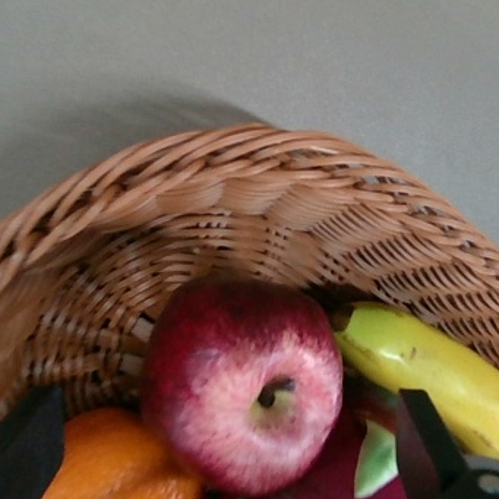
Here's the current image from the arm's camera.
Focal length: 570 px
Is the apple near [242, 362] too wide to go between the gripper's fingers at their full opening of 100 mm? -> no
Reply with right or left: which side of the apple near [242, 362] is the banana near [388, 346] on in the image? -> right
